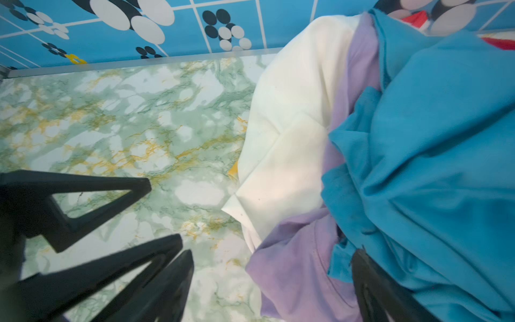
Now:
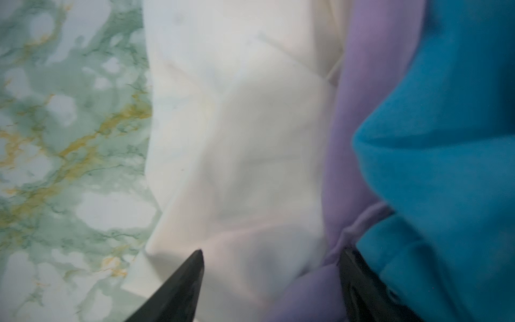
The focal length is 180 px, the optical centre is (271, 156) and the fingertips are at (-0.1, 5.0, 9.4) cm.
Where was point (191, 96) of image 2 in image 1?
[267, 131]
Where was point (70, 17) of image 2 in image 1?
[201, 91]
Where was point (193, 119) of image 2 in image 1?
[266, 140]
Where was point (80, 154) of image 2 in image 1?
[187, 157]
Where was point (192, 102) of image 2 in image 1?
[267, 133]
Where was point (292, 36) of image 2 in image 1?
[314, 112]
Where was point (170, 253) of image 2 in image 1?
[246, 200]
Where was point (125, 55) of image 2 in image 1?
[225, 111]
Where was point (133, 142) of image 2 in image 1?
[219, 154]
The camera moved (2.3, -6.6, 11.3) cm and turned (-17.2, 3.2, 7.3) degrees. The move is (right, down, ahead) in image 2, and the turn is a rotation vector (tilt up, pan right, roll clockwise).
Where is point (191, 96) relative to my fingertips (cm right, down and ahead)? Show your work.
In image 1: (267, 131)
Lens distortion: small
With the camera's turn undone = (267, 131) rotated by (17.2, -3.2, -7.3) degrees = (249, 73)
Shift in x = 249 - 191 = 58 px
Pixels from centre = 249 - 271 = -22 px
Depth = (focal length * move right - pixels from centre * move ahead) / shift = (180 * 2.3 - (-22) * 11.3) / 58 = (414 - (-248.6)) / 58 = 662.6 / 58 = 11.4 cm
Right of the camera: about -5.1 cm
Down from the camera: about -3.6 cm
From the fingertips = (right, down, depth) - fingertips = (-5.1, -3.6, 11.4) - (-0.1, 5.0, 9.4) = (-5.0, -8.6, 2.0) cm
Would closing now pinch that exact spot? no
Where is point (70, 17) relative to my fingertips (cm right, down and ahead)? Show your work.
In image 1: (201, 91)
Lens distortion: small
With the camera's turn undone = (201, 91) rotated by (17.2, -3.2, -7.3) degrees = (163, 30)
Shift in x = 163 - 70 = 93 px
Pixels from centre = 163 - 271 = -108 px
Depth = (focal length * move right - pixels from centre * move ahead) / shift = (180 * 2.3 - (-108) * 11.3) / 93 = (414 - (-1220.4)) / 93 = 1634.4 / 93 = 17.6 cm
Right of the camera: about -19.7 cm
Down from the camera: about -12.6 cm
From the fingertips = (right, down, depth) - fingertips = (-19.7, -12.6, 17.6) - (-0.1, 5.0, 9.4) = (-19.6, -17.6, 8.2) cm
Would closing now pinch that exact spot? no
